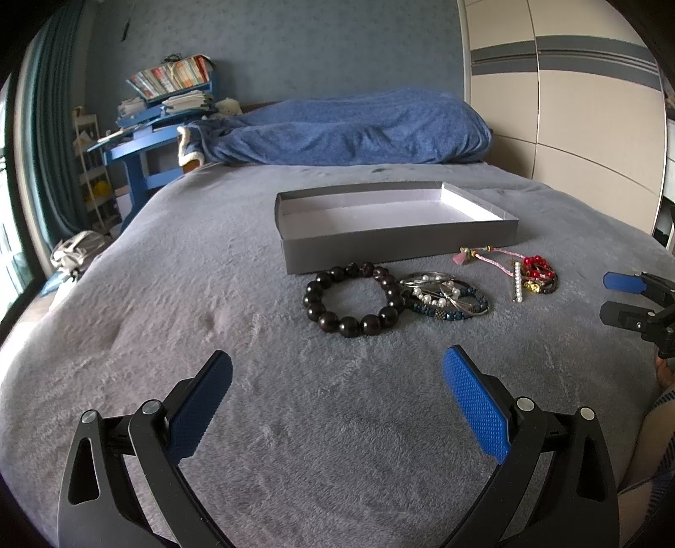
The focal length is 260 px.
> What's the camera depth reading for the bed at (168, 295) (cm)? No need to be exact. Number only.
22
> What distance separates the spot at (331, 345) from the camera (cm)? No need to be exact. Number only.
17
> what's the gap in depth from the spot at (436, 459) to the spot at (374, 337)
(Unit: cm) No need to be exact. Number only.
8
